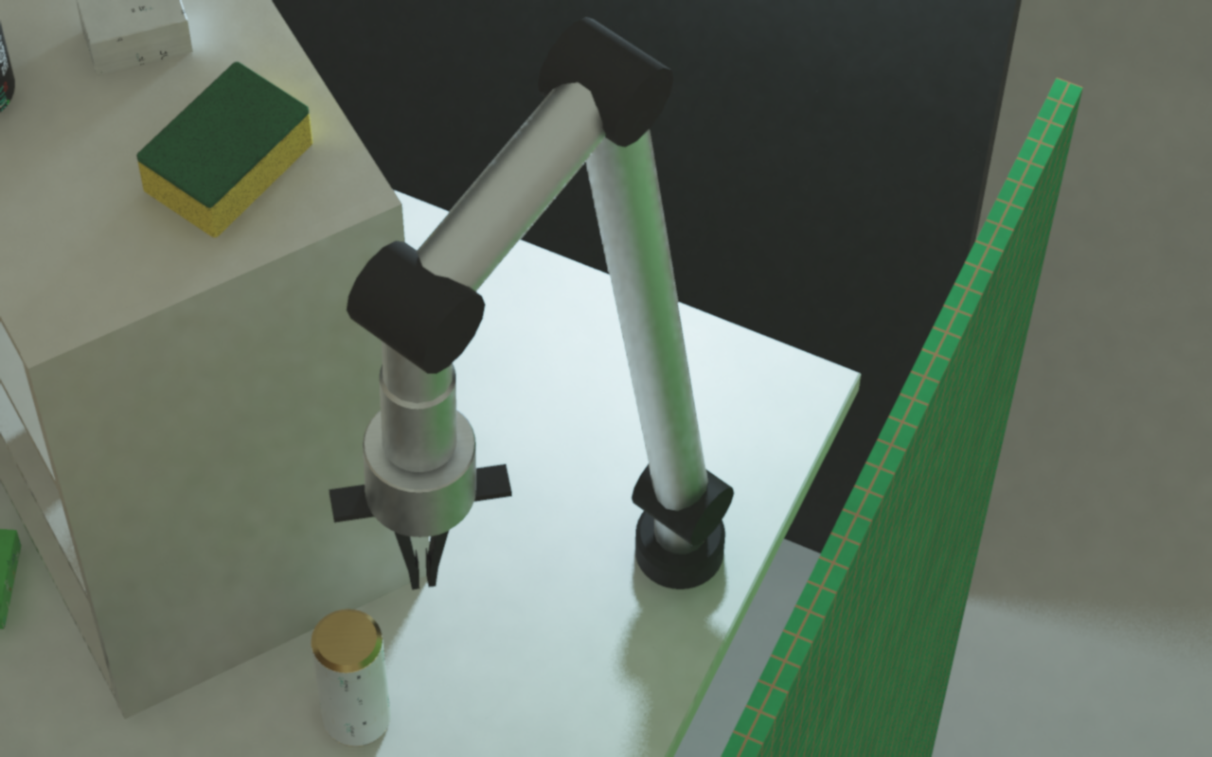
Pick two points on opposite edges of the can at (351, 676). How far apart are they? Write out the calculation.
True size ≈ 5.2 cm
Opposite edges: (316, 681), (386, 673)
Size in the image = sqrt((386 - 316)^2 + (681 - 673)^2) = 70 px
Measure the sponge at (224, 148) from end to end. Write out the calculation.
True size ≈ 10.9 cm
Opposite edges: (166, 206), (284, 90)
Size in the image = sqrt((284 - 166)^2 + (206 - 90)^2) = 165 px
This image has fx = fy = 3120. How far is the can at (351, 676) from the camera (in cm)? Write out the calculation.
Distance = focal length * true size / size in the image = 3120 * 5.2 / 70 = 231.8 cm
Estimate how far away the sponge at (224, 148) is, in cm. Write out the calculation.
Distance = focal length * true size / size in the image = 3120 * 10.9 / 165 = 206.1 cm
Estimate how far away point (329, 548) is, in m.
2.38
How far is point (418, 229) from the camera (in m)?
2.67
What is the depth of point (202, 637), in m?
2.39
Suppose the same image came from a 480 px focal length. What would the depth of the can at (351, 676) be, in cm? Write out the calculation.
Distance = focal length * true size / size in the image = 480 * 5.2 / 70 = 35.7 cm
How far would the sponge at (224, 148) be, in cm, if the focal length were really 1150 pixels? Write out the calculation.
Distance = focal length * true size / size in the image = 1150 * 10.9 / 165 = 76.0 cm
